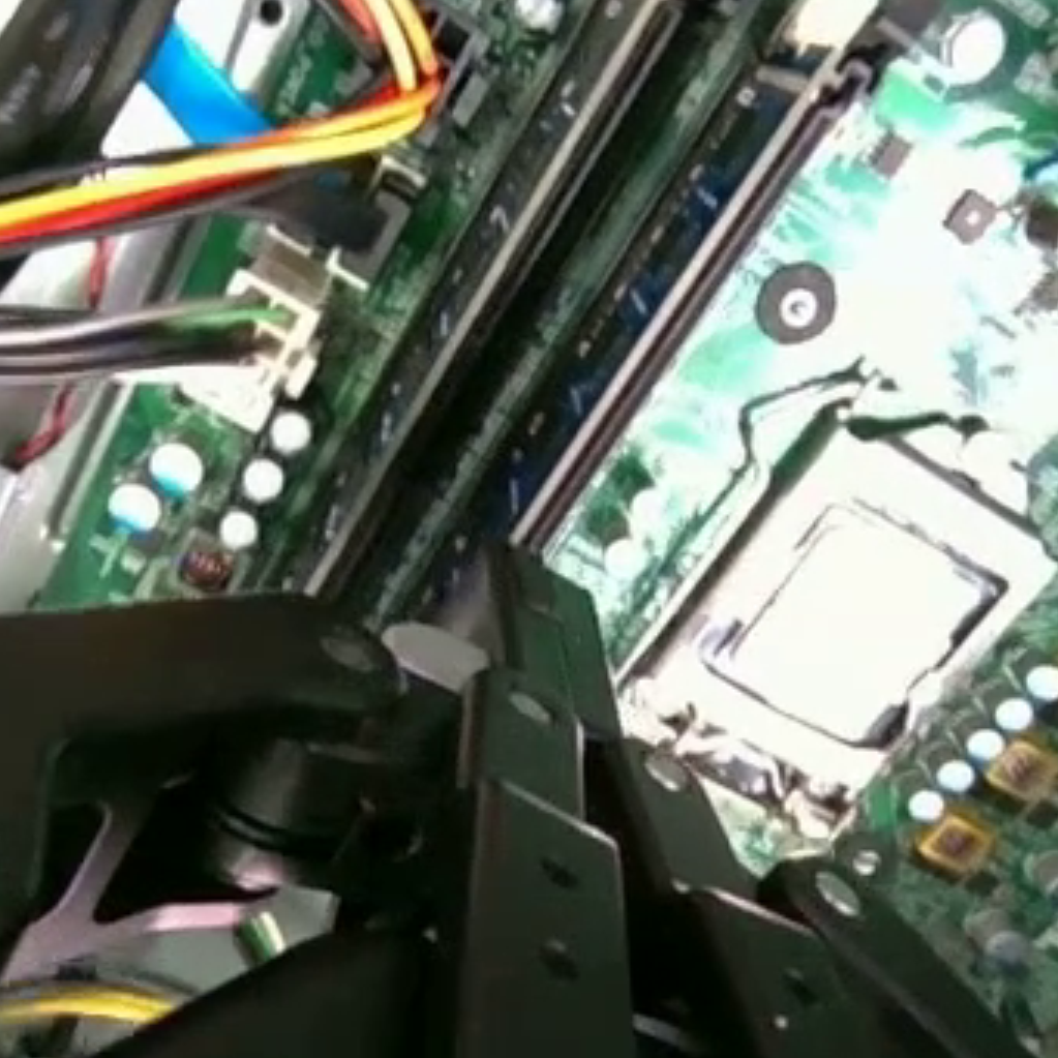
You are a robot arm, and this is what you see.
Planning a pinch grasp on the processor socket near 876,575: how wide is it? I'd say 5.6 centimeters.
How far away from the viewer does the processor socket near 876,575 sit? 19.6 centimeters, roughly.
